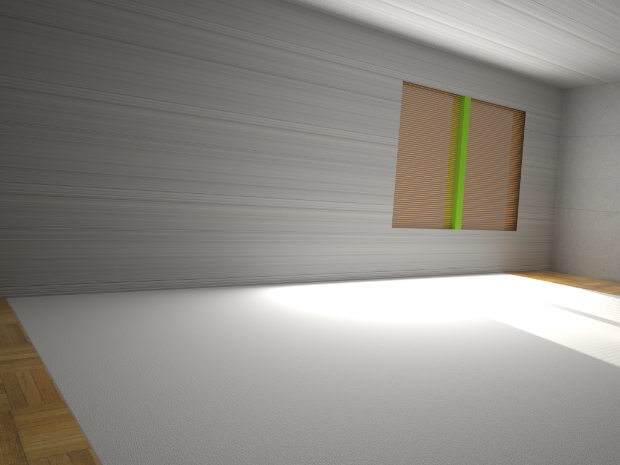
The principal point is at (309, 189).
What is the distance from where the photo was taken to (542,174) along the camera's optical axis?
899cm

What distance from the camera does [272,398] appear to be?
9.13 ft

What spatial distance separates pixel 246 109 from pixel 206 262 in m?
1.65

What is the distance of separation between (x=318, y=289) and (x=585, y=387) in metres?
3.02

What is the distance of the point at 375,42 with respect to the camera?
21.9ft

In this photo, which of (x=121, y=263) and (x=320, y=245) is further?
(x=320, y=245)

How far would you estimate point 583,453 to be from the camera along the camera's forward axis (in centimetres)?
243

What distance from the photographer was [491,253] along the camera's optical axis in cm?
828

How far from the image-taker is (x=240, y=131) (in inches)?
222

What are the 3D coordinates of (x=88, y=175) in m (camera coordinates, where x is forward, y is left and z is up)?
(4.78, 1.98, 0.12)

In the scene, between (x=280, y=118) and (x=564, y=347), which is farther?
(x=280, y=118)

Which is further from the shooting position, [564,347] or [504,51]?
[504,51]

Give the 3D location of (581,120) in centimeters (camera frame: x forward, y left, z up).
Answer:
(898, -456, 117)

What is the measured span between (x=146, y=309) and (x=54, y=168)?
4.80 ft

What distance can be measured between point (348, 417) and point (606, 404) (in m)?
1.57

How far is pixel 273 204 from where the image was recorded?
592 centimetres

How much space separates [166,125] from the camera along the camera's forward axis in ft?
17.0

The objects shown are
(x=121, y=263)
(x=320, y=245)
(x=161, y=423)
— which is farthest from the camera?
(x=320, y=245)

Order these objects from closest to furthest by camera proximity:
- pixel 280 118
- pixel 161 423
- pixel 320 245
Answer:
pixel 161 423 → pixel 280 118 → pixel 320 245

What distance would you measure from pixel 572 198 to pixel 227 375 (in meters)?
7.77

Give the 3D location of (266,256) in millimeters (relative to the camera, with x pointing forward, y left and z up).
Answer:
(5908, 478, -737)

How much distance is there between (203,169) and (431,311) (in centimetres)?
266

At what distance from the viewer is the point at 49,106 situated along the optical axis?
457 cm
